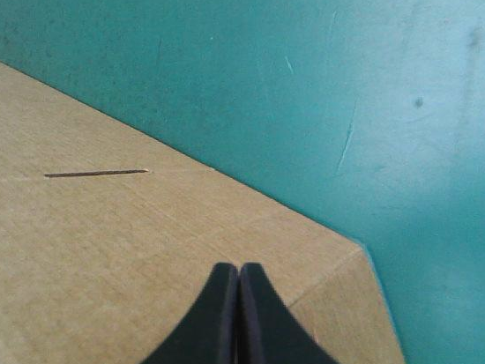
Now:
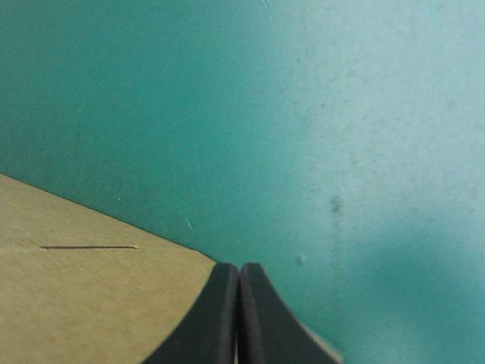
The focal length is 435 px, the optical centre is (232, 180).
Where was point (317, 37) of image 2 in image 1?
out of view
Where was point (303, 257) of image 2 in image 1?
[423, 100]
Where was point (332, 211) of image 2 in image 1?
[469, 46]
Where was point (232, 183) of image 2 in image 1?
[345, 16]
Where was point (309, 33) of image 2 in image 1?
out of view
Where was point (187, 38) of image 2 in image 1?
out of view
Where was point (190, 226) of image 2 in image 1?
[290, 66]
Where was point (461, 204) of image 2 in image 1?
out of view
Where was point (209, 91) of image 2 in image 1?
out of view
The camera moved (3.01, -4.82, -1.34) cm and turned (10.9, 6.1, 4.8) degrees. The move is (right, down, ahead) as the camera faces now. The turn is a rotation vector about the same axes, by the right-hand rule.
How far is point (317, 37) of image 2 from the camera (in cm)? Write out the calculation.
In image 1: out of view, so can't triangulate
Depth ≈ 25.6 cm
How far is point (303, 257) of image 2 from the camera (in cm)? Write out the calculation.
In image 1: (423, 100)
Lens distortion: small
With the camera's turn undone = (423, 100) rotated by (-10.9, -6.1, -4.8) degrees = (363, 172)
Parallax in y = 172 - 257 = -85 px
Pixels from centre = 172 - 180 = -8 px
Depth = (focal length * move down - pixels from centre * move ahead) / parallax = (435 * (-4.82) - (-8) * (-1.34)) / (-85) = (-2096.7 - 10.72) / (-85) = -2107.42 / (-85) = 24.8 cm
